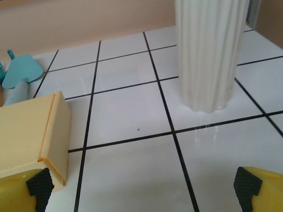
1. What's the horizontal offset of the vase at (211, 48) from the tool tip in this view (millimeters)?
Close to 61 millimeters to the right.
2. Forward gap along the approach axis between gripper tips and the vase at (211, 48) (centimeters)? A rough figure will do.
Around 10 centimeters to go.
